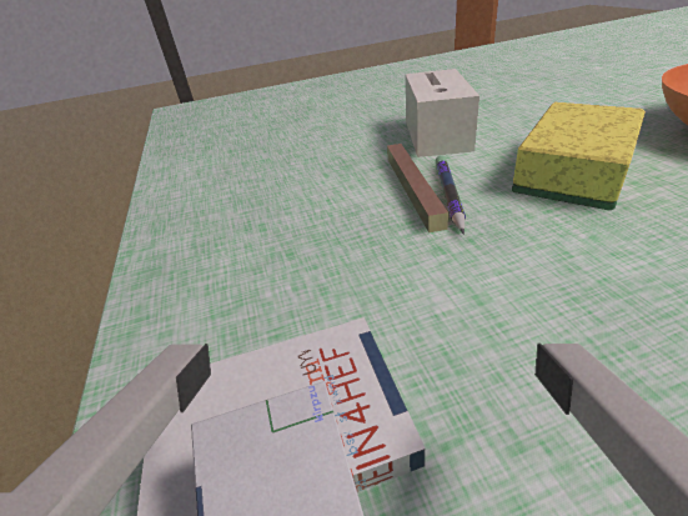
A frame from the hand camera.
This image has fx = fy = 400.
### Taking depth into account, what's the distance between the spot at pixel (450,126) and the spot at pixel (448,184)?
approx. 80 mm

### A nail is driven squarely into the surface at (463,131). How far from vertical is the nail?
approx. 90 deg

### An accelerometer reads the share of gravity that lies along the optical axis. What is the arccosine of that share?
approx. 52 deg

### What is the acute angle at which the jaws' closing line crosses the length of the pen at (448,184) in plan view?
approx. 89 deg

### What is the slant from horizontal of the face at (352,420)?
approx. 0 deg

